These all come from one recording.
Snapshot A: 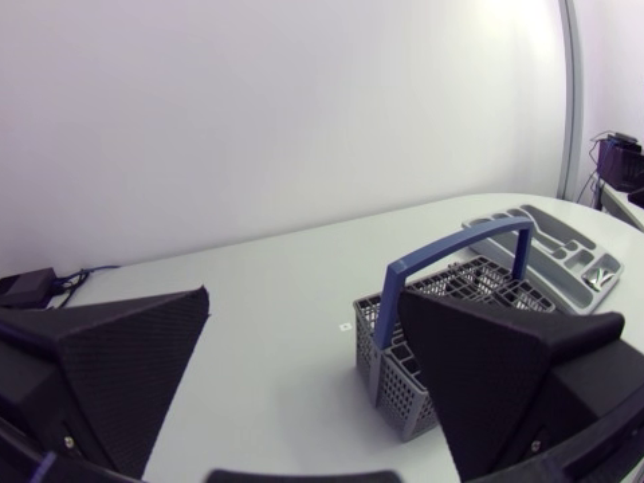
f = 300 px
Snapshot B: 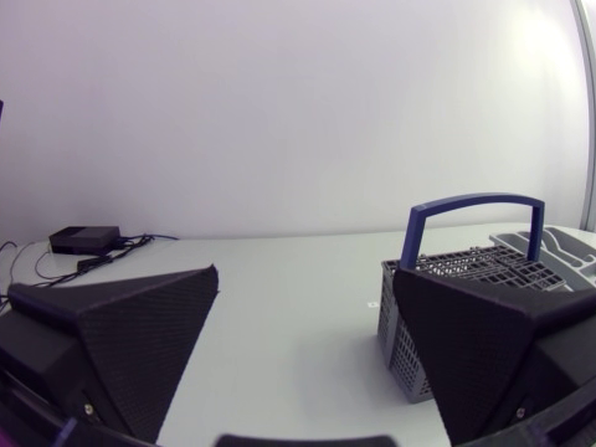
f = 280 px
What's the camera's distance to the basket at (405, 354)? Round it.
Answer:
~27 cm.
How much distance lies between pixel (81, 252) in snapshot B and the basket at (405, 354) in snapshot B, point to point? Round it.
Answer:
~85 cm.
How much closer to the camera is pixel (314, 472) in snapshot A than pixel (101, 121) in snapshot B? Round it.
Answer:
43 cm.
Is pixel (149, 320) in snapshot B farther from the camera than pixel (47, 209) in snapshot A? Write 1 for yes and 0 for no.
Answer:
0
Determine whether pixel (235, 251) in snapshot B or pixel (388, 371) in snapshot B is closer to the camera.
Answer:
Pixel (388, 371) in snapshot B.
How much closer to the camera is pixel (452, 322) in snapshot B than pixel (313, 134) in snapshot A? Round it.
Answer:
65 cm.
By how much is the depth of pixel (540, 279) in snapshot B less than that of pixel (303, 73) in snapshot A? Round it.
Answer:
39 cm.
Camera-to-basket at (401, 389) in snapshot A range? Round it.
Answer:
~27 cm.
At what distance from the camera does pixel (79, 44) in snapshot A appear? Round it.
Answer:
~41 cm.
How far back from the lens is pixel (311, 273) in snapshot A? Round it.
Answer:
~62 cm.
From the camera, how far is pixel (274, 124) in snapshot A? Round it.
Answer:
~67 cm.
